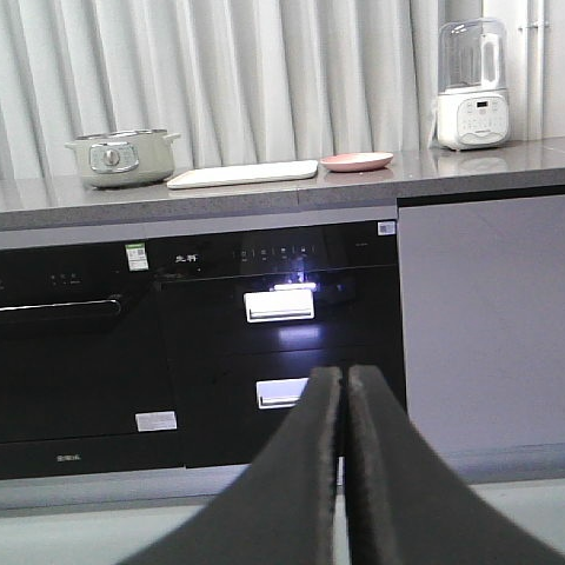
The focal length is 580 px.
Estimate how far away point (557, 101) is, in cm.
188.9
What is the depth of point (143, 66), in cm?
188.6
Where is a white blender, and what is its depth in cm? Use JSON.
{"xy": [472, 94], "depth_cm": 168.8}
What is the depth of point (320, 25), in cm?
181.3
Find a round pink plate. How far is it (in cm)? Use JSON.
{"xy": [373, 164], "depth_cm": 150.2}
